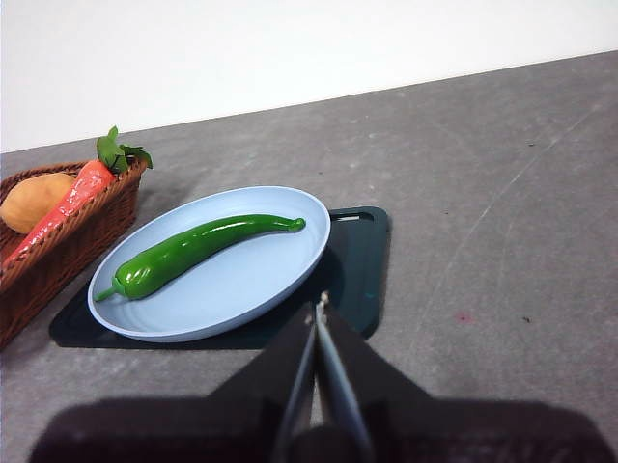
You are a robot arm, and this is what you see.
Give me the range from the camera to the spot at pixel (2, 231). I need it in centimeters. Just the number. 49.3
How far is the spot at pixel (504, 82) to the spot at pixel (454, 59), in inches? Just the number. 3.5
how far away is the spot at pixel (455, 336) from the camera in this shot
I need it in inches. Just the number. 10.5
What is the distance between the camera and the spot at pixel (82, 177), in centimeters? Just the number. 45.6
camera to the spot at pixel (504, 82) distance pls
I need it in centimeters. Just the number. 61.0
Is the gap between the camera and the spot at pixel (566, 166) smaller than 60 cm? Yes.
